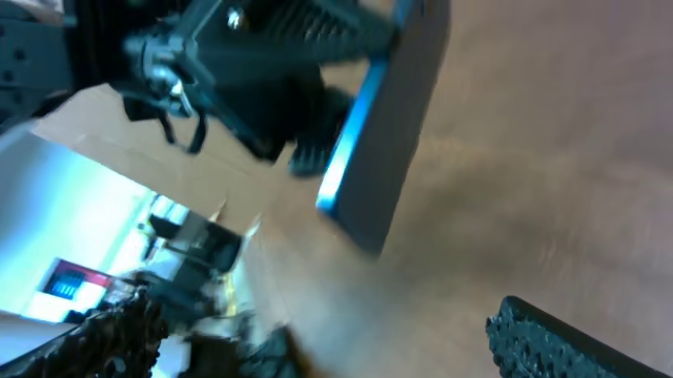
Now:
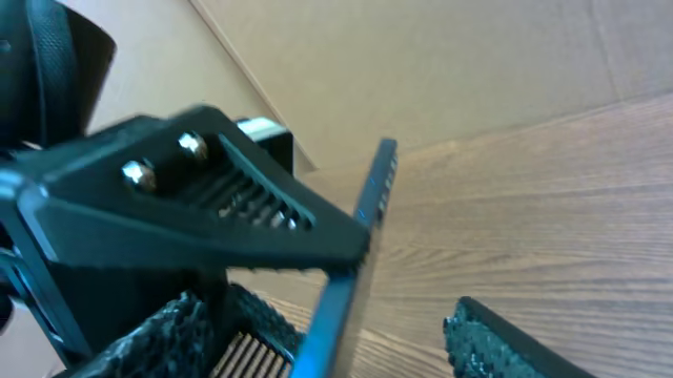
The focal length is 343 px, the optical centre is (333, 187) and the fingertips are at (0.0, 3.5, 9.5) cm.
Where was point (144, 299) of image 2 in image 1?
[274, 102]
